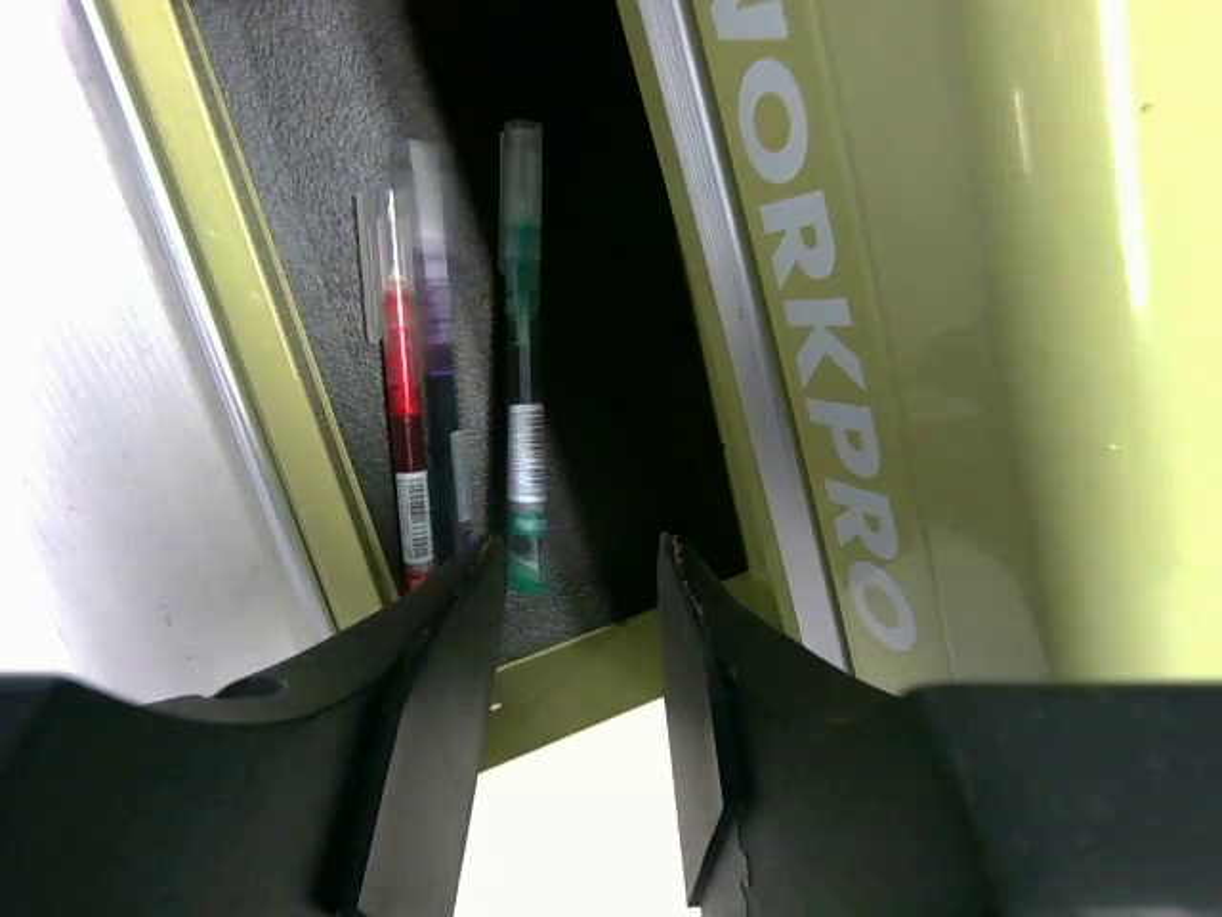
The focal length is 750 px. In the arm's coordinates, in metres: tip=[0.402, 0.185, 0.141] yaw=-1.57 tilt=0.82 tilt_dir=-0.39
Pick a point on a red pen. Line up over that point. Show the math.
Red pen: at (384, 218)
Spot straight below the gripper: (468, 474)
Error right in the picture ≈ -0.024 m
Error up in the picture ≈ 0.082 m
Picture right, in the arm's axes = (cos(yaw), sin(yaw)) = (cos(-1.57), sin(-1.57)) = (0.001, -1.000)
Picture up, in the arm's axes = (-sin(yaw), cos(yaw)) = (1.000, 0.001)
Move = error right × picture right + error up × picture up = -0.024 × (0.001, -1.000) + 0.082 × (1.000, 0.001) = (0.082, 0.024) m
New position = tip + move = (0.402, 0.185) + (0.082, 0.024) = (0.484, 0.209) m
Distance to move = √(0.082² + 0.024²) = 0.085 m
Lined up before moving (within 0.02 m)? 0.085 ≥ 0.02, so no
